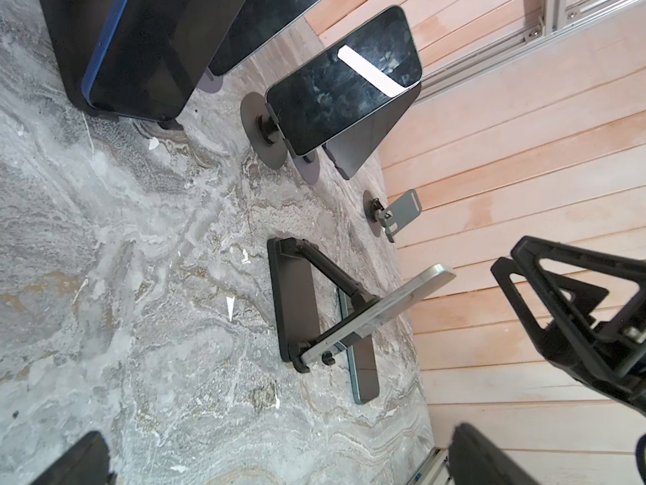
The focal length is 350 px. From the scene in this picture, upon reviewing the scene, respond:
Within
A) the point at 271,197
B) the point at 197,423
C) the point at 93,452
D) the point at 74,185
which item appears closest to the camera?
the point at 93,452

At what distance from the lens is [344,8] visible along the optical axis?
65.6cm

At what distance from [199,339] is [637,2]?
0.946 meters

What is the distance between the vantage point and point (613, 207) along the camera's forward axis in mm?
707

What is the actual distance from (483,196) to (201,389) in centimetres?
73.1

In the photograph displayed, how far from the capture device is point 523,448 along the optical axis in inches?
27.75

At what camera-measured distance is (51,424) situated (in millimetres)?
154

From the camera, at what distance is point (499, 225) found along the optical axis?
2.573 feet

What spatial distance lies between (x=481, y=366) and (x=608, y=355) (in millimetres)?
593

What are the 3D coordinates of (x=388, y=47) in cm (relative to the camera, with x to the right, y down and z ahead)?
(5.9, -17.2, 34.5)

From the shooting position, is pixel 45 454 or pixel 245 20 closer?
pixel 45 454

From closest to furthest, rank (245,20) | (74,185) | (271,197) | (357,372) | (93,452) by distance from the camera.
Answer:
1. (93,452)
2. (74,185)
3. (245,20)
4. (271,197)
5. (357,372)

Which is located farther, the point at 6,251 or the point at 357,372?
the point at 357,372

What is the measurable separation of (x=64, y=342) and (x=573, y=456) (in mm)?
814

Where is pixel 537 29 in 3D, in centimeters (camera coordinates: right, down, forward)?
(42.1, -39.8, 77.0)

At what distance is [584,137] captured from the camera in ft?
2.433

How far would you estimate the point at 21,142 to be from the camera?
16.9cm

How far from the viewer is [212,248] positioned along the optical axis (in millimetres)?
281

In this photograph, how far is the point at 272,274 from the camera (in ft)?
1.133

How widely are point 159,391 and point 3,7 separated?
225 mm

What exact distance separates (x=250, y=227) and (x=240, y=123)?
0.350 ft

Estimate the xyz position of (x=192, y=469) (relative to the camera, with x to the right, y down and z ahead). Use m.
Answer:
(-0.085, 0.136, 0.217)

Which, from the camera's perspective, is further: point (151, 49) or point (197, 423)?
point (197, 423)
